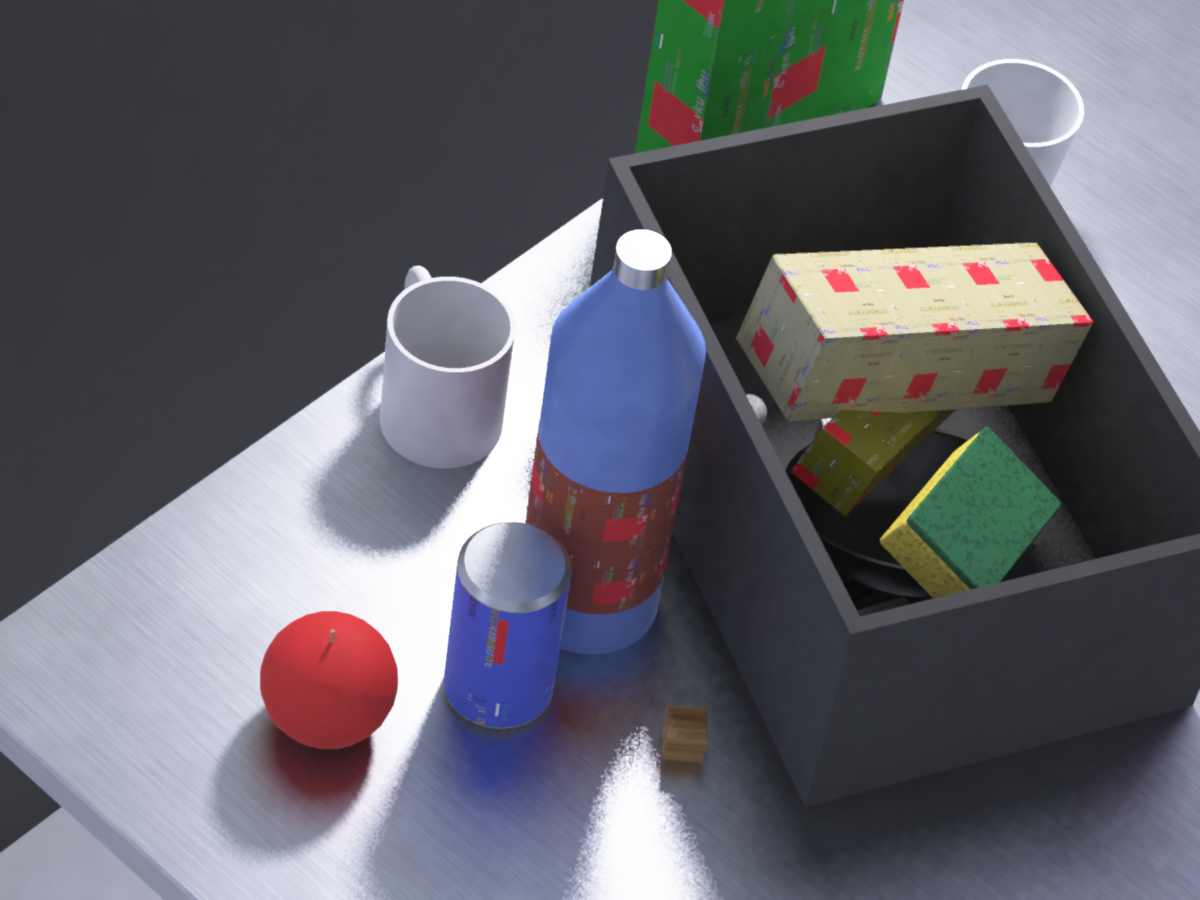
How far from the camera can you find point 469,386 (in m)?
2.13

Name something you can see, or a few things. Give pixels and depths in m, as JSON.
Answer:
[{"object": "sponge", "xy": [971, 519], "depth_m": 1.996}, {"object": "box", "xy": [912, 329], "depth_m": 2.038}]

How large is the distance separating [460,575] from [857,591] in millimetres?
281

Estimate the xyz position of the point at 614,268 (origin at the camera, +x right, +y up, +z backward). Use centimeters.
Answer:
(0.8, 9.9, -189.9)

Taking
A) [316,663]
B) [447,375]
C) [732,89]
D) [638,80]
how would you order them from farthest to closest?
1. [638,80]
2. [732,89]
3. [447,375]
4. [316,663]

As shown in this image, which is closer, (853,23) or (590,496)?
(590,496)

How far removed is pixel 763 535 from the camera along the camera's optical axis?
201.4 centimetres

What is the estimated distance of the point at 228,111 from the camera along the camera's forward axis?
2616 millimetres

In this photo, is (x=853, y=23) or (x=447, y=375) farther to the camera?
(x=853, y=23)

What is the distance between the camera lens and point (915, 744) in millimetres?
2035

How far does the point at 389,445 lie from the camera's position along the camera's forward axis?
7.185 ft

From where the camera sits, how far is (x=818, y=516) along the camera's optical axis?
2123 mm

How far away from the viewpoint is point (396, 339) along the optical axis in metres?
2.12

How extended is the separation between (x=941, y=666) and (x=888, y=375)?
18.6cm

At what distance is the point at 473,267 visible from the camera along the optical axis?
307.6 centimetres

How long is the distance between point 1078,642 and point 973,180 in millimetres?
366

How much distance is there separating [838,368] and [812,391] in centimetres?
2.1

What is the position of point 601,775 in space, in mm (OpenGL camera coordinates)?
(1, -192, -2044)
